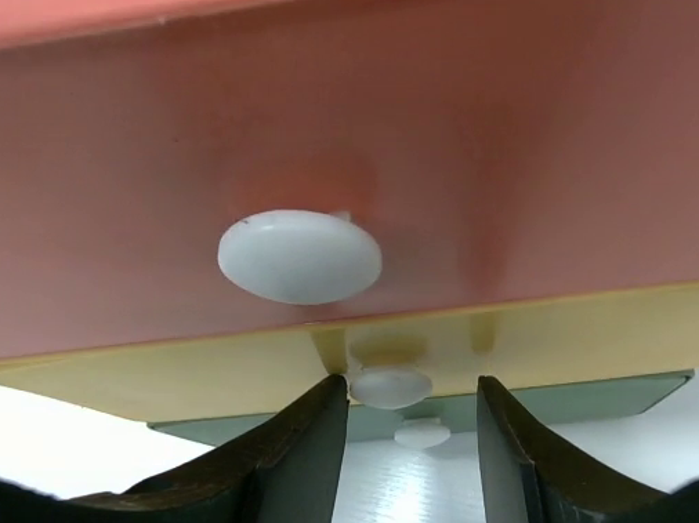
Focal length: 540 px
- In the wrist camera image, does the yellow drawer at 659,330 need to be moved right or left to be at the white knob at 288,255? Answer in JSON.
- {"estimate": "left"}
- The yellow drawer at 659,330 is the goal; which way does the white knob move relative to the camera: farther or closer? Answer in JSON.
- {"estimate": "farther"}
